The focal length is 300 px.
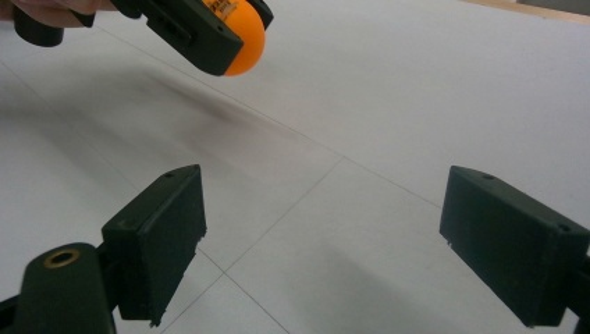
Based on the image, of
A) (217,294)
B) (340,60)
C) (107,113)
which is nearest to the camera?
(217,294)

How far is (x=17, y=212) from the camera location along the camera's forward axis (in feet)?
0.518

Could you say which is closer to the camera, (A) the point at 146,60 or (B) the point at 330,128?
(B) the point at 330,128

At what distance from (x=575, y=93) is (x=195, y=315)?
286 mm

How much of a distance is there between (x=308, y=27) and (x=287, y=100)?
13.1 cm

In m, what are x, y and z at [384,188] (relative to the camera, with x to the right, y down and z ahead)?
(0.049, 0.012, 0.163)

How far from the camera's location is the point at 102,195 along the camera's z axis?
16.5 centimetres

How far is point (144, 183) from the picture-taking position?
17.0cm

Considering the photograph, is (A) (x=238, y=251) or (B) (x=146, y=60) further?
(B) (x=146, y=60)

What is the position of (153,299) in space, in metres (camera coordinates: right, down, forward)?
(-0.032, 0.030, 0.068)

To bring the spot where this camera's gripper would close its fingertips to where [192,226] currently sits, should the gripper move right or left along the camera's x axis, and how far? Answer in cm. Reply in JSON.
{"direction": "left", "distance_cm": 3.8}

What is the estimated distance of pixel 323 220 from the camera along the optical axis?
0.493 feet

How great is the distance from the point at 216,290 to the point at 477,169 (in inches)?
6.01

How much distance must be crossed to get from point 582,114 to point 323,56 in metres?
0.190

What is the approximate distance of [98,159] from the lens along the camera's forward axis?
0.603ft

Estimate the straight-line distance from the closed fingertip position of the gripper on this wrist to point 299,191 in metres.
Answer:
0.052

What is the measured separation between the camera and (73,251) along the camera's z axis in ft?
0.211

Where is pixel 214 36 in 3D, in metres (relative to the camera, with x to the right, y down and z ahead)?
(-0.035, -0.058, 0.134)

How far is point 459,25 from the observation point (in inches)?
11.99

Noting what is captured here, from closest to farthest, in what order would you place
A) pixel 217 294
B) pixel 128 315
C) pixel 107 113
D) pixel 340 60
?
1. pixel 128 315
2. pixel 217 294
3. pixel 107 113
4. pixel 340 60

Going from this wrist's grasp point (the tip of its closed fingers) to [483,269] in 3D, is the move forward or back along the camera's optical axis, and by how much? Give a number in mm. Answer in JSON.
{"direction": "back", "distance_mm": 35}

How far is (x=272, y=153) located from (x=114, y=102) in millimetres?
135

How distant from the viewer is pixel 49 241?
0.145 metres

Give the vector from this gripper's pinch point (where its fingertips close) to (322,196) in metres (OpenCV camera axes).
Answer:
(0.006, 0.009, 0.048)

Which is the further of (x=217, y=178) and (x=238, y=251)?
(x=217, y=178)

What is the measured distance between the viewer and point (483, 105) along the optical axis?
0.212 metres

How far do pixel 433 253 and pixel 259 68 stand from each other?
0.632 ft
